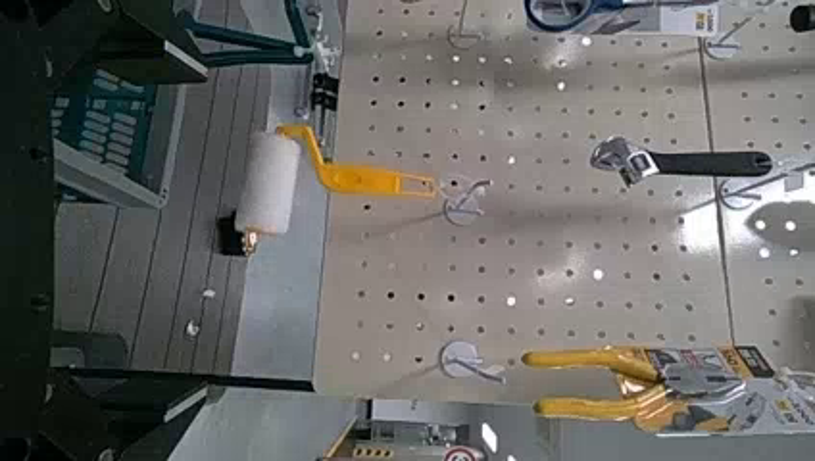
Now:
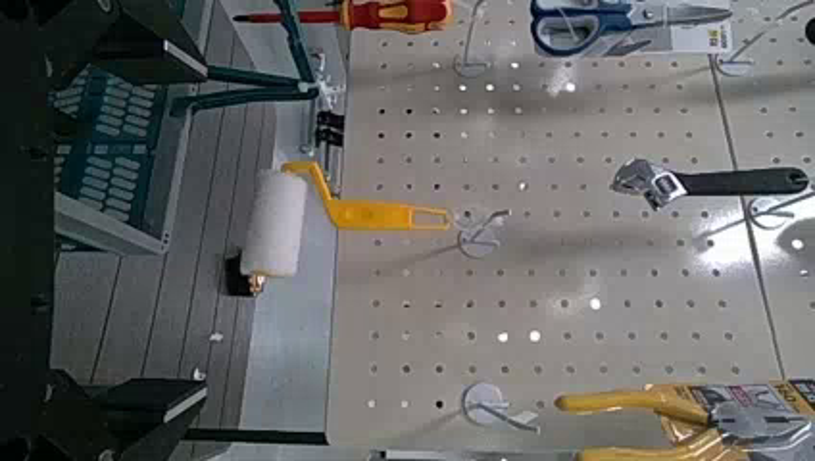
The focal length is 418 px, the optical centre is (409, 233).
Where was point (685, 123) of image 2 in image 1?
[668, 104]
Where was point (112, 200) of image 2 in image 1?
[111, 154]
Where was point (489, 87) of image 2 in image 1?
[481, 59]
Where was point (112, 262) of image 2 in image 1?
[111, 214]
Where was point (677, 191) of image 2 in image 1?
[650, 169]
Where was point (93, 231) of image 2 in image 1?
[93, 182]
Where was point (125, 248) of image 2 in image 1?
[125, 201]
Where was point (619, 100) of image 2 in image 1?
[608, 78]
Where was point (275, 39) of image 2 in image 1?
out of view
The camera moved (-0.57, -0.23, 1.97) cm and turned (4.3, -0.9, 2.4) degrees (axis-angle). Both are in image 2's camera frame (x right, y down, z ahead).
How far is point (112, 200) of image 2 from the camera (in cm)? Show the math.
In image 1: (111, 154)
Lens distortion: small
With the camera's turn undone = (111, 154) rotated by (-4.3, 0.9, -2.4) degrees = (121, 199)
Disparity in x = 121 − 112 = 9 px, too small to triangulate
Depth ≈ 32.4 cm
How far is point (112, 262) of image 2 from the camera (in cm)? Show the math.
In image 1: (111, 214)
Lens distortion: small
With the camera's turn undone = (111, 214) rotated by (-4.3, 0.9, -2.4) degrees = (121, 258)
Disparity in x = 121 − 112 = 9 px, too small to triangulate
Depth ≈ 47.5 cm
